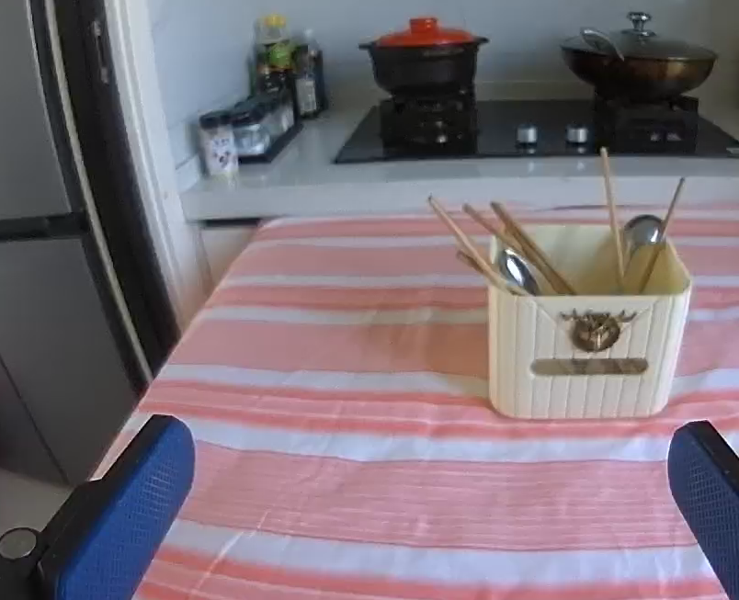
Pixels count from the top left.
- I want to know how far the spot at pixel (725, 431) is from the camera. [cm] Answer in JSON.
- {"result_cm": 40.9}
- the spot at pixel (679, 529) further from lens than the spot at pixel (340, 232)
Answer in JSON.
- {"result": false}
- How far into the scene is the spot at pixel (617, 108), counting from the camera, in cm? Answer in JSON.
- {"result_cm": 96.1}
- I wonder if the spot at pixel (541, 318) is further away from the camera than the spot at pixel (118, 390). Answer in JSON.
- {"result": false}
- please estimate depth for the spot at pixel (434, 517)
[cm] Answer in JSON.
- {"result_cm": 39.8}
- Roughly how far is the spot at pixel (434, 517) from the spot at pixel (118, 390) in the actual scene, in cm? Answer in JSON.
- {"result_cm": 92.1}
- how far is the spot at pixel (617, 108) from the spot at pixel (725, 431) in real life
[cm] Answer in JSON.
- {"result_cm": 75.1}
